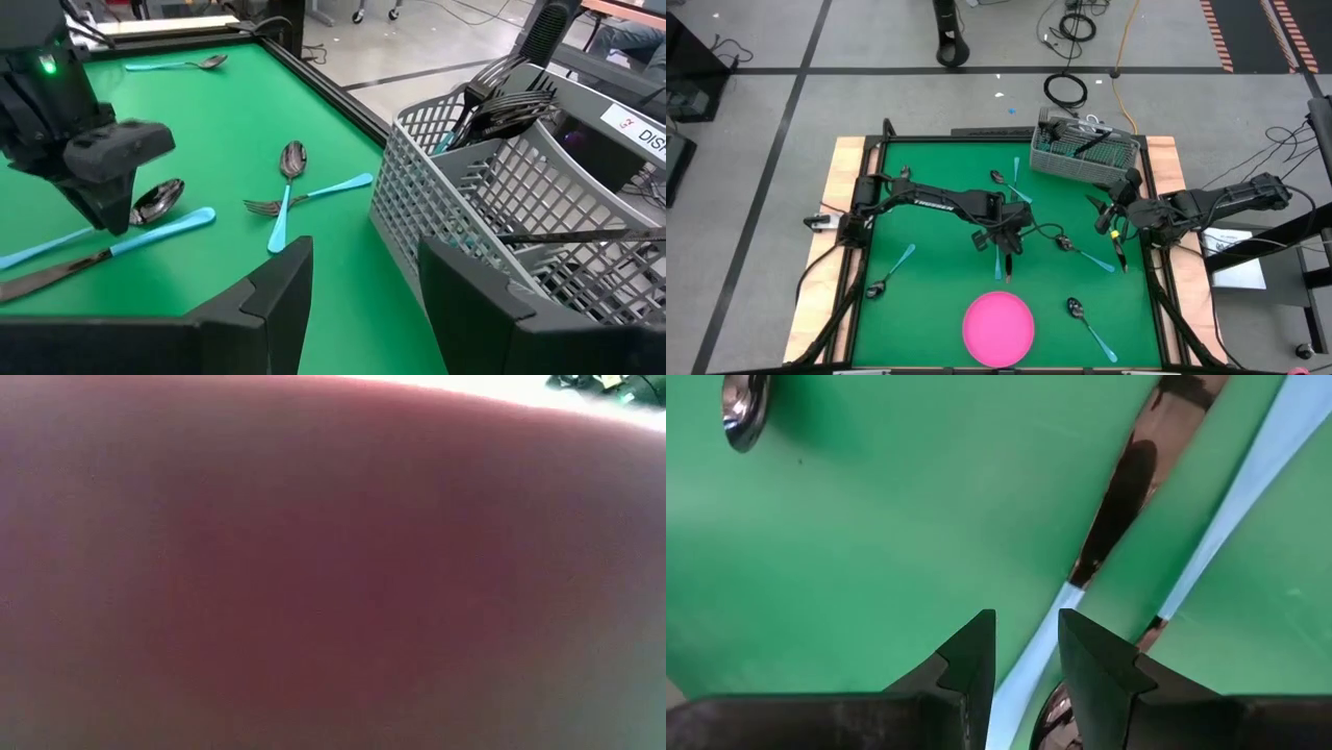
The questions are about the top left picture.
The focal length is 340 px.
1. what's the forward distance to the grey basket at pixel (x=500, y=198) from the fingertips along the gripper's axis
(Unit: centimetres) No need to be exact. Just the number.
20
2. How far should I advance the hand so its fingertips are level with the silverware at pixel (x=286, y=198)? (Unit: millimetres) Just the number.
276
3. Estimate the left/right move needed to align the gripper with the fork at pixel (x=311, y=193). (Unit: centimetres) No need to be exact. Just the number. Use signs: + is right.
-4
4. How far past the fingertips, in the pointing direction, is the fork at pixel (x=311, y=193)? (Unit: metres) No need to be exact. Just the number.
0.29
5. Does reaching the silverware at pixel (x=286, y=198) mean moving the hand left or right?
left
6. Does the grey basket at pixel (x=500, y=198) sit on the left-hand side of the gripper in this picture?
No.
